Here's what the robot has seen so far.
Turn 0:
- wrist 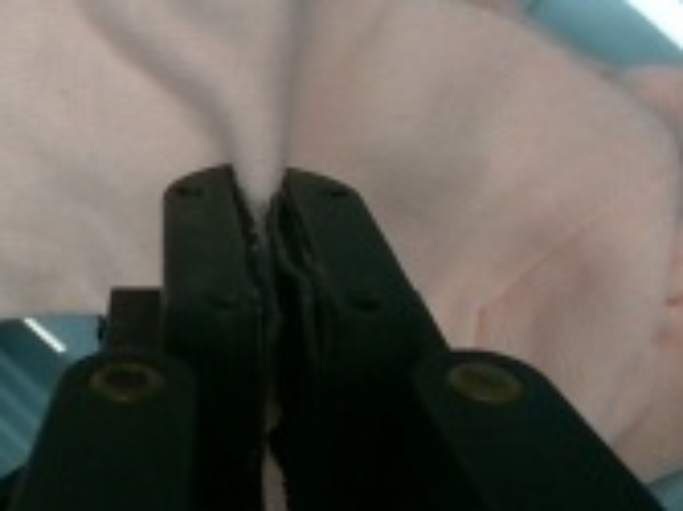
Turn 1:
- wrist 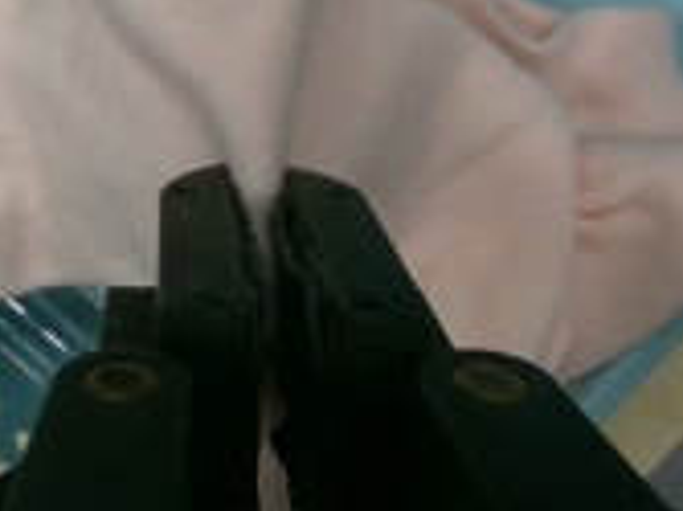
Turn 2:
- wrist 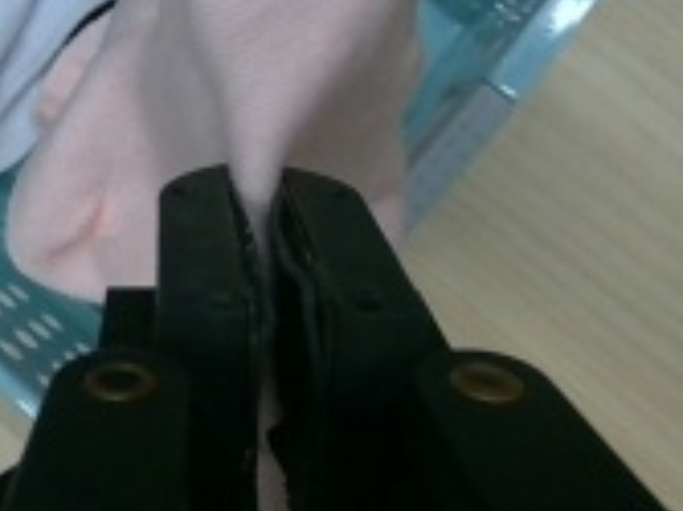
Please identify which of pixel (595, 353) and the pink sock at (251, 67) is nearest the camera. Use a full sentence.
Out of pixel (595, 353) and the pink sock at (251, 67), closest to the camera is the pink sock at (251, 67).
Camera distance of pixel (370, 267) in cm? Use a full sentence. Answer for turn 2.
Measured from the camera, pixel (370, 267) is 8.7 centimetres away.
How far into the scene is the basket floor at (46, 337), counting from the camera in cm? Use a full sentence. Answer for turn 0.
The camera sees the basket floor at (46, 337) at a depth of 16.7 centimetres.
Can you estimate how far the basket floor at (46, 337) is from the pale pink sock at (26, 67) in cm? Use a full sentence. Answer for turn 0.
The distance from the pale pink sock at (26, 67) to the basket floor at (46, 337) is 7.5 centimetres.
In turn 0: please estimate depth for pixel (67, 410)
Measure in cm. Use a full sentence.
The scene depth at pixel (67, 410) is 6.6 centimetres.
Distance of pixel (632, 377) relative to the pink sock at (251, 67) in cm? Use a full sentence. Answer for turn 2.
The segment joining the pink sock at (251, 67) and pixel (632, 377) has a length of 25.4 centimetres.
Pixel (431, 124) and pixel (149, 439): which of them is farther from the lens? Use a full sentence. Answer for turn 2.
Of pixel (431, 124) and pixel (149, 439), the one sitting further away is pixel (431, 124).
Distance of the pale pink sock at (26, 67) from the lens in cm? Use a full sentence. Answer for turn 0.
The pale pink sock at (26, 67) appears at a camera distance of 10.6 centimetres.
